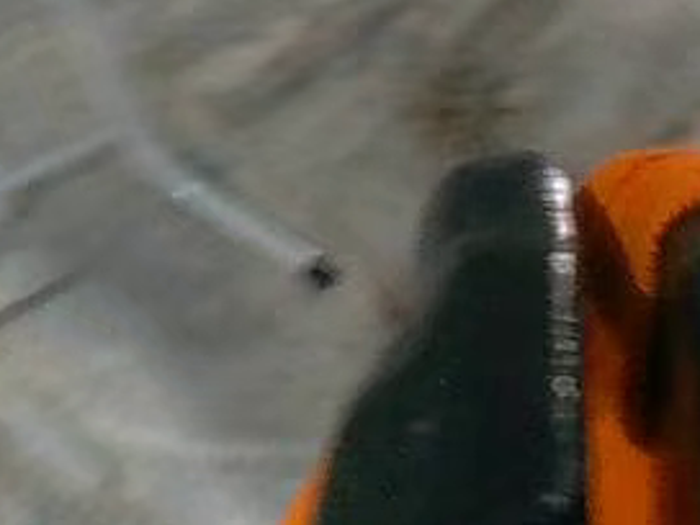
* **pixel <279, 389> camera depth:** 98.7 centimetres
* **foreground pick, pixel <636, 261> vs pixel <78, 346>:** Pixel <636, 261>
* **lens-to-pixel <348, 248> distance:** 109.5 centimetres
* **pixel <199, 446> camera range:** 95.5 centimetres
